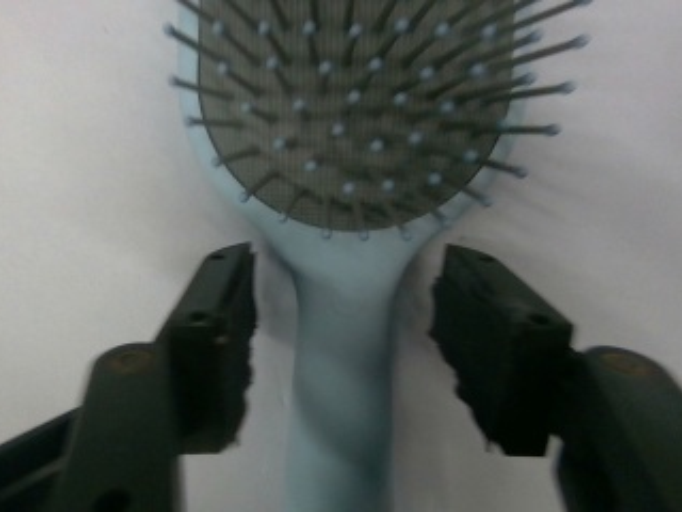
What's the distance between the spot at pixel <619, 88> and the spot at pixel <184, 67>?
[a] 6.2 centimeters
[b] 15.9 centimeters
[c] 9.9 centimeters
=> c
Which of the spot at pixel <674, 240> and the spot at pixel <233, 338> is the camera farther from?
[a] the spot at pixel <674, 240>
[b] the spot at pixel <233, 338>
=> a
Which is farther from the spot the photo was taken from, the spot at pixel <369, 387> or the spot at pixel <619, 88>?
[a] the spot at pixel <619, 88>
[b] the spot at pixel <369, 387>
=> a
